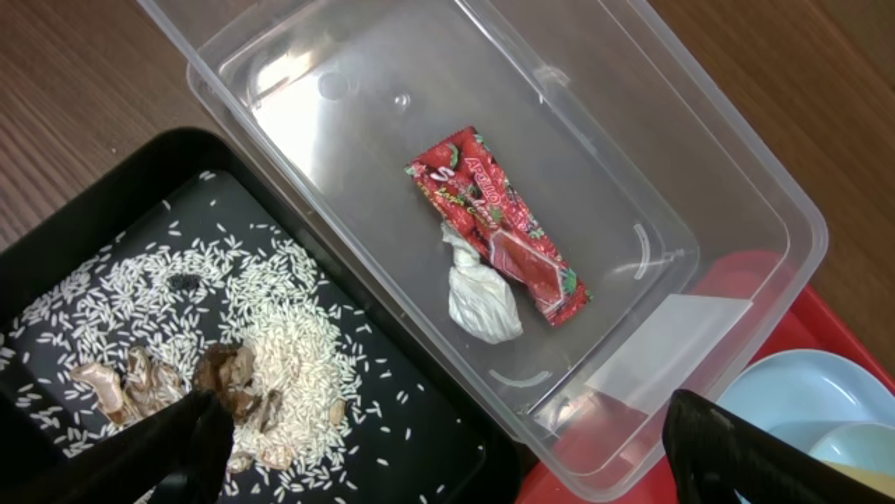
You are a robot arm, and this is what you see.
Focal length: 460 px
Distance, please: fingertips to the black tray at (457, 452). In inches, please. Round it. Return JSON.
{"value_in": 8}
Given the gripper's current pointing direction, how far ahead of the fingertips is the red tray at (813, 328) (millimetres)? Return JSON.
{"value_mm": 201}
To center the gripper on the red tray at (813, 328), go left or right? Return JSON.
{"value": "right"}
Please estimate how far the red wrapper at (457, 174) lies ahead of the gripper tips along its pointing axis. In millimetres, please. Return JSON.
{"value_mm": 202}
